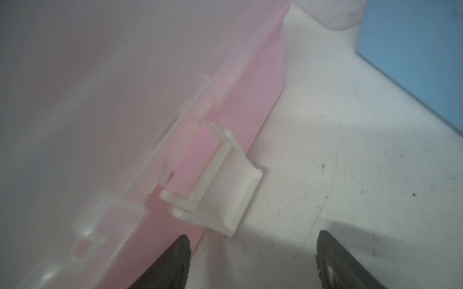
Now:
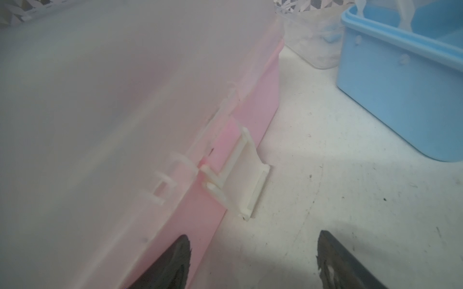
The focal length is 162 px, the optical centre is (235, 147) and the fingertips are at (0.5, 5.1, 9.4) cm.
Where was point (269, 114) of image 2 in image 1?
[269, 102]
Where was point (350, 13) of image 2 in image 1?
out of view
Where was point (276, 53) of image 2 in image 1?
[278, 20]
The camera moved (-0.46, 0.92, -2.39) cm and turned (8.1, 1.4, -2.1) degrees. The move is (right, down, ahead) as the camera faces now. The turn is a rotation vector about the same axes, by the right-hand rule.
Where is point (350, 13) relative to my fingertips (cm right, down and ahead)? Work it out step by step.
Match in image 1: out of view, so can't triangulate
Estimated depth ≈ 15.8 cm
Right of the camera ≈ 11.2 cm
Down from the camera ≈ -12.2 cm
Offset = (right, down, depth) - fingertips = (11.2, -12.2, 15.8) - (0.5, 5.1, 9.4) = (10.7, -17.3, 6.4) cm
Between the fingers? no
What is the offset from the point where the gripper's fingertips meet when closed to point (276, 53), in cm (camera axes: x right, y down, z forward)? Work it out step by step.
Match in image 1: (278, 20)
Lens distortion: small
With the camera's turn undone = (278, 20) rotated by (-8.1, -1.4, 2.1) degrees = (274, 55)
Shift in x = 274 - 276 = -2 px, too small to triangulate
Estimated depth ≈ 15.2 cm
Right of the camera ≈ 3.9 cm
Down from the camera ≈ -8.2 cm
Offset = (right, down, depth) - fingertips = (3.9, -8.2, 15.2) - (0.5, 5.1, 9.4) = (3.4, -13.3, 5.8) cm
Between the fingers? no
